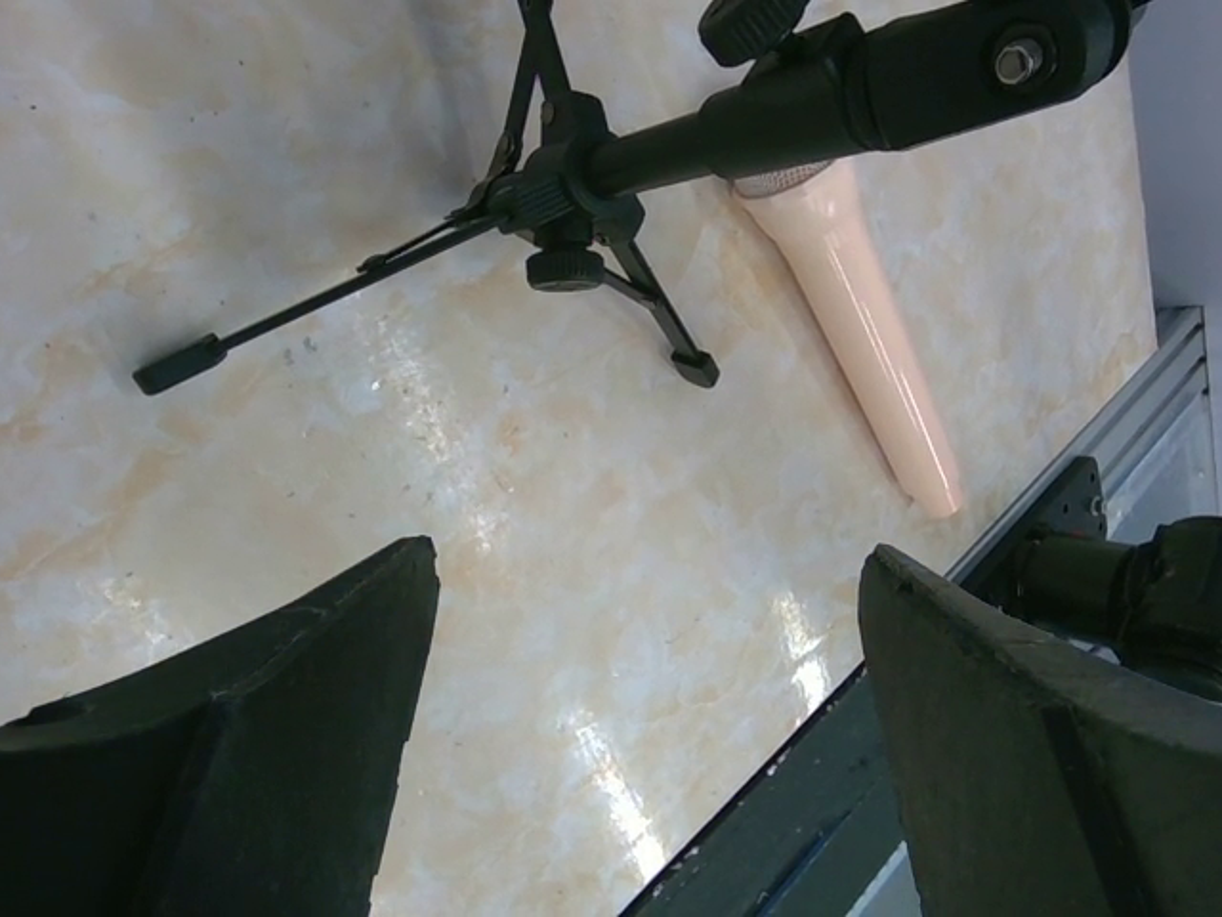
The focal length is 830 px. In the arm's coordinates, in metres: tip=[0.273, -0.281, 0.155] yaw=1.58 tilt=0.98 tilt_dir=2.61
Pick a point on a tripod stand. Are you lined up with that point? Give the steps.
Tripod stand: at (825, 104)
Where the gripper would land if lowered vertically: (368, 493)
Gap right in the image ≈ 0.028 m
Gap up in the image ≈ 0.083 m
Image right, in the arm's axes = (cos(yaw), sin(yaw)) = (cos(1.58), sin(1.58)) = (-0.009, 1.000)
Image up, in the arm's axes = (-sin(yaw), cos(yaw)) = (-1.000, -0.009)
Move = gap right × image right + gap up × image up = 0.028 × (-0.009, 1.000) + 0.083 × (-1.000, -0.009) = (-0.083, 0.027) m
New position = tip + move = (0.273, -0.281) + (-0.083, 0.027) = (0.190, -0.254) m
Length of the move = √((-0.083)² + 0.027²) = 0.087 m
Lined up (within 0.02 m)? 0.087 ≥ 0.02, so no
